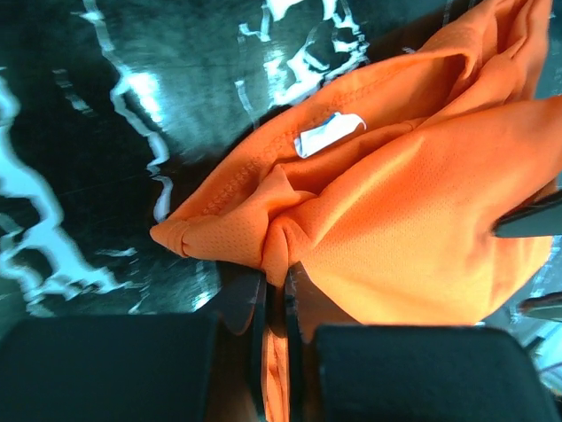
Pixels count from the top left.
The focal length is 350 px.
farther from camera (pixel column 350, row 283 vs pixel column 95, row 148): Pixel column 350, row 283
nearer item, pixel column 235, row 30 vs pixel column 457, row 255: Pixel column 235, row 30
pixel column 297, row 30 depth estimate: 11.9 cm
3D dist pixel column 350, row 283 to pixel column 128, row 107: 10.9 cm
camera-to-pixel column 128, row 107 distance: 10.1 cm
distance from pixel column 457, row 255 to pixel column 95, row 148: 16.5 cm
